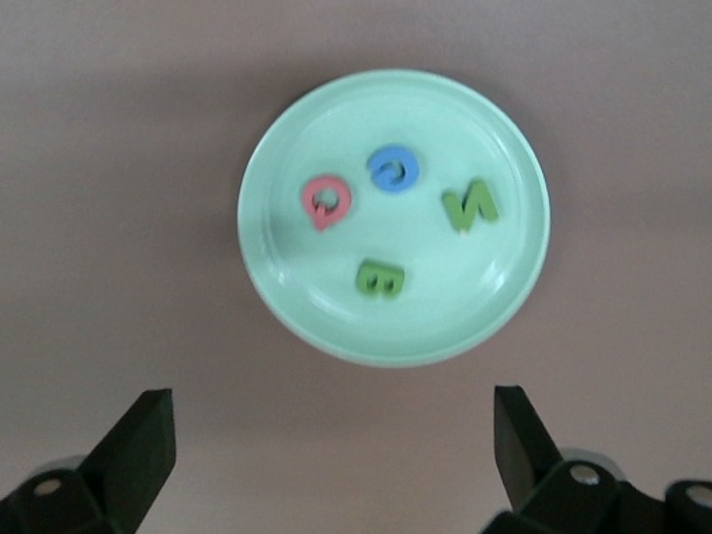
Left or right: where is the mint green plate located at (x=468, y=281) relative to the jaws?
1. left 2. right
2.
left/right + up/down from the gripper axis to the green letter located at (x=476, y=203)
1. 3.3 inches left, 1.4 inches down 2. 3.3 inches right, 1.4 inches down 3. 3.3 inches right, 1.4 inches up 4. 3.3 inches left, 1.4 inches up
3.
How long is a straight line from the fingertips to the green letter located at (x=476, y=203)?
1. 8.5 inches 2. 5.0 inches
1.
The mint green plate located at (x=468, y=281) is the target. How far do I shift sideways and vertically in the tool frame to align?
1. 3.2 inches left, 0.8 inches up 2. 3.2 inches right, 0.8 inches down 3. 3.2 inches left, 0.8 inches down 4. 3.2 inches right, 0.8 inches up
2.
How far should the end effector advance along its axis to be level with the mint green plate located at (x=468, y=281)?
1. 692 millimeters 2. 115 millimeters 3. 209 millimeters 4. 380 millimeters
3.
